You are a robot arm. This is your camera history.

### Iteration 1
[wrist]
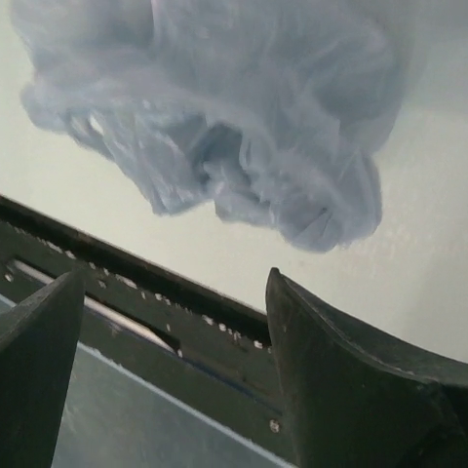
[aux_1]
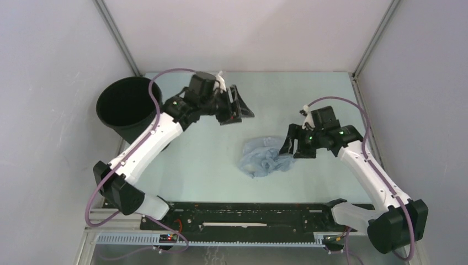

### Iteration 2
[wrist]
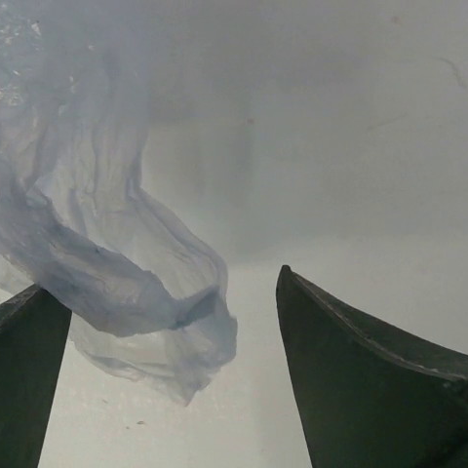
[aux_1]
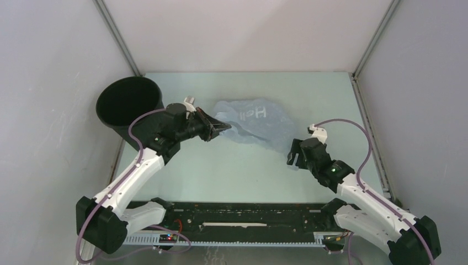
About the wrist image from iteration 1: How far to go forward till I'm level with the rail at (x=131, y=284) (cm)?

13.7 cm.

